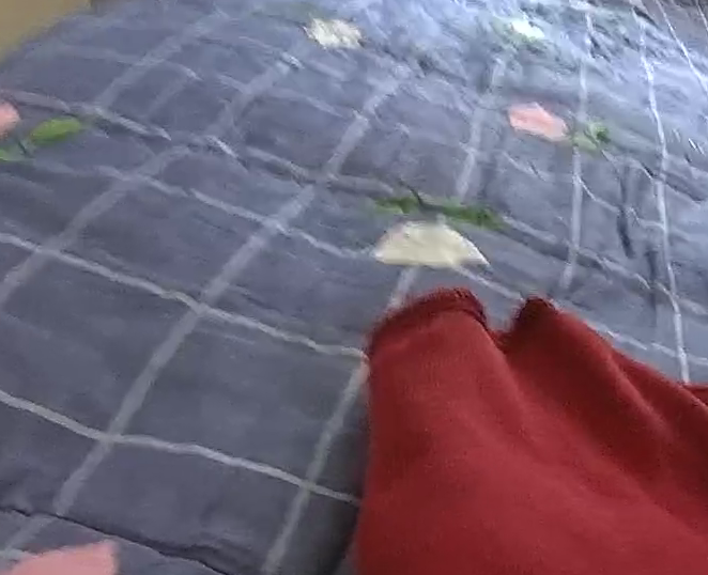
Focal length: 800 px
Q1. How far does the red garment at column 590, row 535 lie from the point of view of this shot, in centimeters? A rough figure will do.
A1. ~19cm

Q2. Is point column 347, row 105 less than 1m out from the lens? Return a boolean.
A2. True

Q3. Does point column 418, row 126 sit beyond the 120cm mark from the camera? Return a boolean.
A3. False

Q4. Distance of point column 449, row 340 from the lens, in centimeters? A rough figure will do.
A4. ~24cm

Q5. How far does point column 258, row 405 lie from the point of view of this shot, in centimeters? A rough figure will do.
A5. ~27cm

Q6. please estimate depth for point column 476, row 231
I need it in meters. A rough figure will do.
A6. ~0.39m

